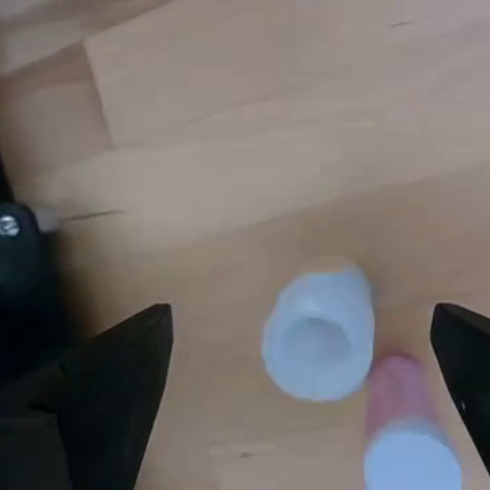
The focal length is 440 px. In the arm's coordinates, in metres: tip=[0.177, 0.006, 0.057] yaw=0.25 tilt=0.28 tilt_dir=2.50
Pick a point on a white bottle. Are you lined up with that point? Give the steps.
White bottle: pixel (319, 331)
Going straight down, the gripper lands at: (304, 307)
Error right in the image ~ 0.004 m
Error up in the image ~ -0.007 m
Image right, in the arm's axes = (cos(yaw), sin(yaw)) = (cos(0.25), sin(0.25)) = (0.969, 0.247)
Image up, in the arm's axes = (-sin(yaw), cos(yaw)) = (-0.247, 0.969)
Move = error right * image right + error up * image up = 0.004 * (0.969, 0.247) + (-0.007) * (-0.247, 0.969) = (0.006, -0.006) m
Target = tip + move = (0.177, 0.006) + (0.006, -0.006) = (0.183, 0.000) m
Distance to move = sqrt(0.006**2 + (-0.006)**2) = 0.008 m
Lined up (within 0.02 m)? 0.008 < 0.02, so yes
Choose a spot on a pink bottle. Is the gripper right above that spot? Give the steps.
Pink bottle: pixel (410, 460)
Going straight down, the gripper lands at: (304, 307)
Error right in the image ~ 0.031 m
Error up in the image ~ -0.042 m
Image right, in the arm's axes = (cos(yaw), sin(yaw)) = (cos(0.25), sin(0.25)) = (0.969, 0.247)
Image up, in the arm's axes = (-sin(yaw), cos(yaw)) = (-0.247, 0.969)
Move = error right * image right + error up * image up = 0.031 * (0.969, 0.247) + (-0.042) * (-0.247, 0.969) = (0.040, -0.033) m
Target = tip + move = (0.177, 0.006) + (0.040, -0.033) = (0.217, -0.027) m
Distance to move = sqrt(0.040**2 + (-0.033)**2) = 0.052 m
Lined up (within 0.02 m)? 0.052 >= 0.02, so no
